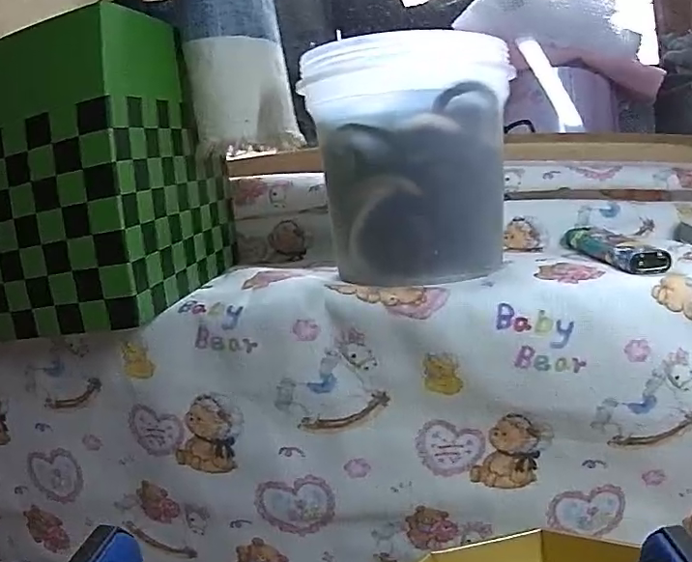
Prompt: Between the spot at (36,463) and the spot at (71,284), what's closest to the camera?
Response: The nearer one is the spot at (71,284).

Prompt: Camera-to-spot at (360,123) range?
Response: Approximately 237 mm.

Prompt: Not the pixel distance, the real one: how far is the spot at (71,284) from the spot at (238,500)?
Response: 123 mm or so.

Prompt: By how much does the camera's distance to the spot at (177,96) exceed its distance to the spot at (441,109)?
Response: That's about 40 mm.

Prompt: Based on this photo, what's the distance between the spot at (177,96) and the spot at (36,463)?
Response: ~201 mm

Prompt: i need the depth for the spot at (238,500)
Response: Depth: 257 mm.

